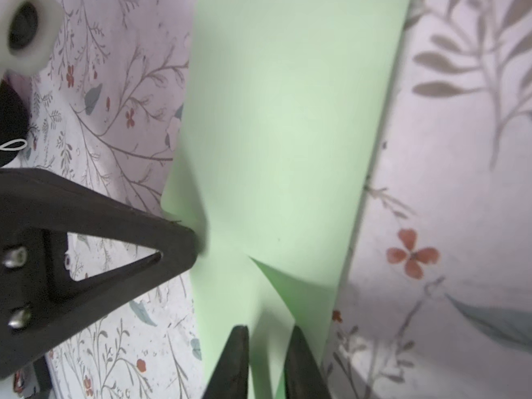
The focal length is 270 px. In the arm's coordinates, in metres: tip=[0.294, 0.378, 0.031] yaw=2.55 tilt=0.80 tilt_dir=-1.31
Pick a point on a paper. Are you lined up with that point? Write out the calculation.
Paper: at (297, 24)
Going straight down, the gripper lands at: (278, 332)
Error right in the image ≈ 0.011 m
Error up in the image ≈ 0.104 m
Image right, in the arm's axes = (cos(yaw), sin(yaw)) = (cos(2.55), sin(2.55)) = (-0.830, 0.558)
Image up, in the arm's axes = (-sin(yaw), cos(yaw)) = (-0.558, -0.830)
Move = error right × image right + error up × image up = 0.011 × (-0.830, 0.558) + 0.104 × (-0.558, -0.830) = (-0.067, -0.080) m
New position = tip + move = (0.294, 0.378) + (-0.067, -0.080) = (0.227, 0.298) m
Length of the move = √((-0.067)² + (-0.080)²) = 0.104 m
Lined up (within 0.02 m)? 0.104 ≥ 0.02, so no
